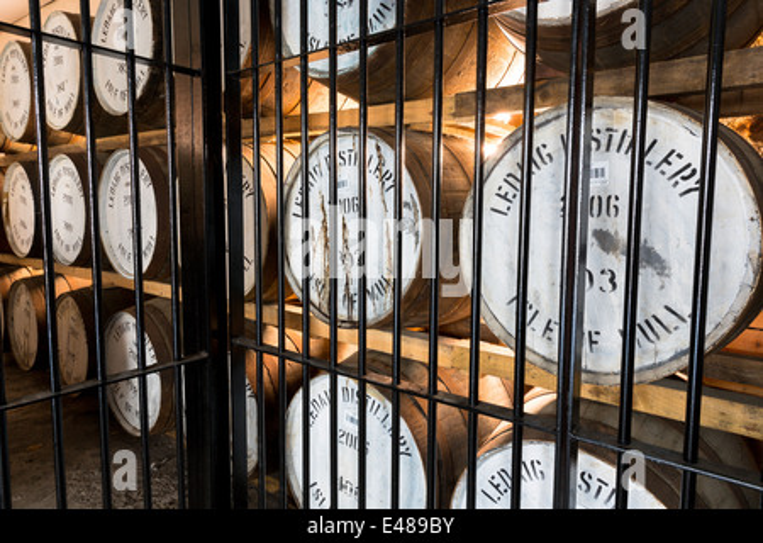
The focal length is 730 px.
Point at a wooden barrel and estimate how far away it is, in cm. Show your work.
Location: (382, 435)
Opposite edges: (287, 459), (511, 404)
Apparent size = sqrt((511 - 287)**2 + (459 - 404)**2) = 231 px
True size ~ 62.0 cm
Depth = focal length * true size / apparent size = 730 * 62.0 / 231 = 195.9 cm
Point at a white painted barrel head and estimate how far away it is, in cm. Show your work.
Location: (545, 481)
Opposite edges: (460, 477), (663, 504)
Apparent size = sqrt((663 - 460)**2 + (504 - 477)**2) = 205 px
True size ~ 47.2 cm
Depth = focal length * true size / apparent size = 730 * 47.2 / 205 = 168.1 cm
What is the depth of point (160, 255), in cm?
245.5
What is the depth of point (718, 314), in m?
1.400
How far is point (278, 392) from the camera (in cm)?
232.6
